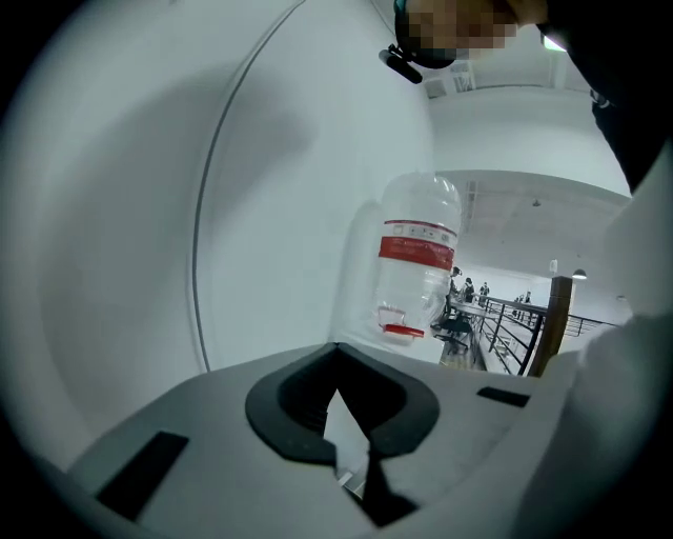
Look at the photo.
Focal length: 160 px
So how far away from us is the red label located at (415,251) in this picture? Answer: 34.3 centimeters
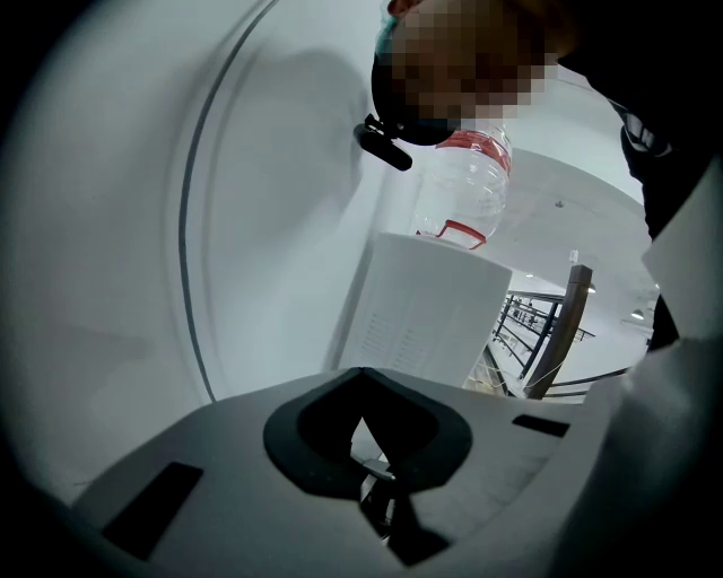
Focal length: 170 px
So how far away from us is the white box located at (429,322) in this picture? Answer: 30.0 centimeters
